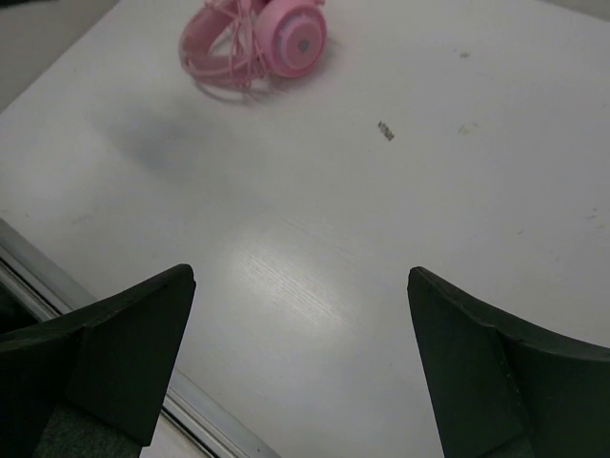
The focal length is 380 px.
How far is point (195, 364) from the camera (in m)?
0.415
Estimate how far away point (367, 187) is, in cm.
46.9
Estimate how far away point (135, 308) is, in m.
0.102
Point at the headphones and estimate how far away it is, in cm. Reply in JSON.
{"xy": [267, 43], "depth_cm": 47.0}
